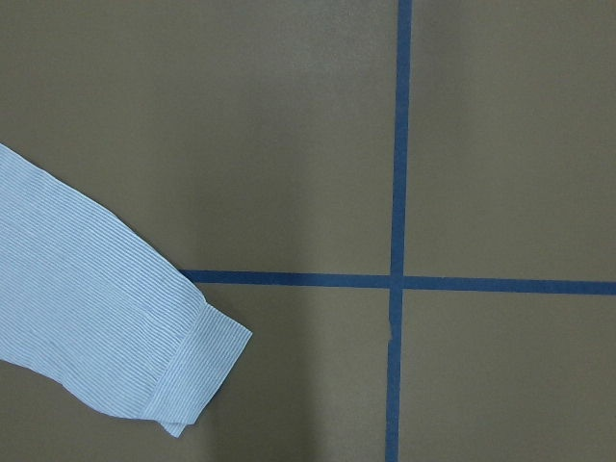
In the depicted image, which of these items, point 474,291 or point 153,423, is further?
point 153,423

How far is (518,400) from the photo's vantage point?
0.33 metres

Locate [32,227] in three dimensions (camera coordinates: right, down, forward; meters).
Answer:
(-0.225, -0.002, 0.360)

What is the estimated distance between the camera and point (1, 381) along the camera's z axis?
37.0cm

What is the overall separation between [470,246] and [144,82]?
282mm

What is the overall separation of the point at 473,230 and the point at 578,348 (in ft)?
0.38

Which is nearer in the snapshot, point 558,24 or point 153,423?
point 558,24

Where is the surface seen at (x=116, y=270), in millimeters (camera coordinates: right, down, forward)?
(-153, 33, 354)

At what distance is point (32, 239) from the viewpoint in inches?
14.20

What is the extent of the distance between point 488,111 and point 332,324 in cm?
19.9

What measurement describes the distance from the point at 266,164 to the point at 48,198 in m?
0.18

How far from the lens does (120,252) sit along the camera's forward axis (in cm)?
35.3

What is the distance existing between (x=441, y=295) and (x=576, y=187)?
0.13 meters

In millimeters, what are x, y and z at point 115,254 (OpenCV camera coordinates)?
(-153, 20, 354)

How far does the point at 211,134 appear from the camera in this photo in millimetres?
347

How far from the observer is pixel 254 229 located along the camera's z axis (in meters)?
0.35

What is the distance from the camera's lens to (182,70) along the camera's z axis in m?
0.35

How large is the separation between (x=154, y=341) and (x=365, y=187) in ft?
0.67

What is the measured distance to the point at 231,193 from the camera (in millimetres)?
347

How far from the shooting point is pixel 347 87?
33.8 centimetres

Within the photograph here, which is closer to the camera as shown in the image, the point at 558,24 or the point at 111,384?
the point at 558,24
